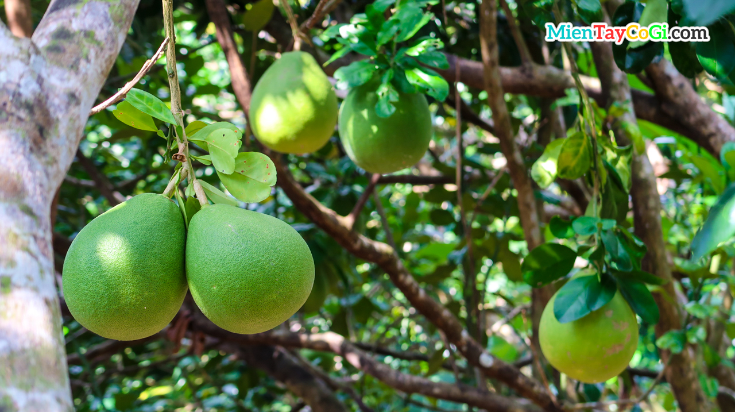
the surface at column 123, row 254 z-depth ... 821 mm
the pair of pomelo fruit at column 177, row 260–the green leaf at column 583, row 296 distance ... 732 mm
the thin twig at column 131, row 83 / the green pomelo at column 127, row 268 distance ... 209 mm
